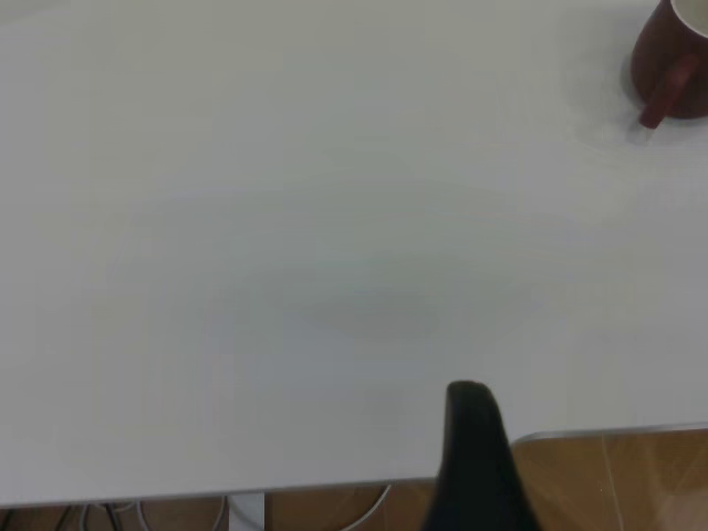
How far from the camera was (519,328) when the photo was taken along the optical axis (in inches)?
19.16

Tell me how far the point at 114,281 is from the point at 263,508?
692 mm

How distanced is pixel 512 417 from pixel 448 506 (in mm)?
387

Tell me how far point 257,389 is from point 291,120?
23.1cm

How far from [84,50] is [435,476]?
61.1cm

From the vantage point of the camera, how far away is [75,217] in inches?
20.91

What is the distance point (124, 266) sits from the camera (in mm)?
513

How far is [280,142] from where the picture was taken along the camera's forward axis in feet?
1.83

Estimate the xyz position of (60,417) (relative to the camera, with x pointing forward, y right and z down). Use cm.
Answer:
(46.6, -20.5, 9.8)

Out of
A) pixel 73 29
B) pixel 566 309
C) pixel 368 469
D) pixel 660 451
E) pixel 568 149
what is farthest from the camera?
pixel 660 451

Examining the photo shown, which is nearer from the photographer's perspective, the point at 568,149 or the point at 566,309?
the point at 566,309

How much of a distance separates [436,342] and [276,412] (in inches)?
4.82

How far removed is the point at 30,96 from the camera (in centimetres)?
58.2

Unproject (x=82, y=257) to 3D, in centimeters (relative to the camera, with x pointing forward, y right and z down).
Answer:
(51.6, -21.1, -1.2)

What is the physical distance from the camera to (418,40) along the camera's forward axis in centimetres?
59.9

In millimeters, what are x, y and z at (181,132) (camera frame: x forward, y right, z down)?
(563, -148, -117)

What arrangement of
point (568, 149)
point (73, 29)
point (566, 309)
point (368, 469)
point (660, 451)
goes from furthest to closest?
point (660, 451) → point (73, 29) → point (568, 149) → point (566, 309) → point (368, 469)

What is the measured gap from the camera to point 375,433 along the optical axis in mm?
457

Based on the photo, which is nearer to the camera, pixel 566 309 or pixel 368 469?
pixel 368 469

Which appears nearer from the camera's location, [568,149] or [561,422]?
[561,422]

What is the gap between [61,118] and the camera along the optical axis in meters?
0.57

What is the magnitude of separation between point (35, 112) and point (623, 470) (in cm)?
105.8

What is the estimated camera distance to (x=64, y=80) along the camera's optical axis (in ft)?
1.93
